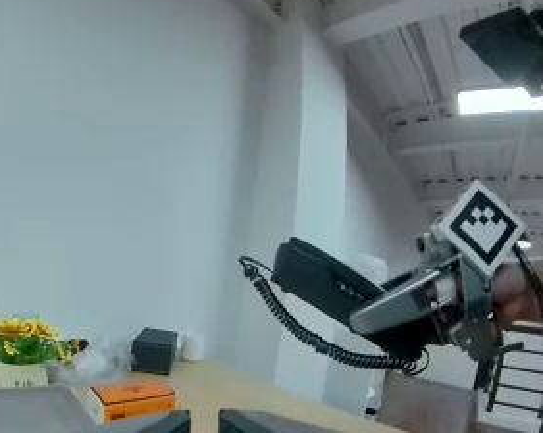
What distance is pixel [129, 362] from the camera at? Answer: The picture puts pixel [129, 362] at a depth of 0.71 metres.
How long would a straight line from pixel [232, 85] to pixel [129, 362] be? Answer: Going straight from pixel [232, 85] to pixel [129, 362] covers 1.31 metres.
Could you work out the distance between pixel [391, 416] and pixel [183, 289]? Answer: Measured point to point, pixel [391, 416] and pixel [183, 289] are 2.71 metres apart.
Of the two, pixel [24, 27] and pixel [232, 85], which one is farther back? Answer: Of the two, pixel [24, 27] and pixel [232, 85], the farther is pixel [232, 85].
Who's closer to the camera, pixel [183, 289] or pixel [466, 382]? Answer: Between pixel [183, 289] and pixel [466, 382], the one more in the foreground is pixel [183, 289].
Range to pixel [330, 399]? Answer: The distance between the lens and pixel [330, 399] is 1.70 metres.
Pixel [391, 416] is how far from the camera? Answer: The distance from the camera to pixel [391, 416] is 2.49 metres.
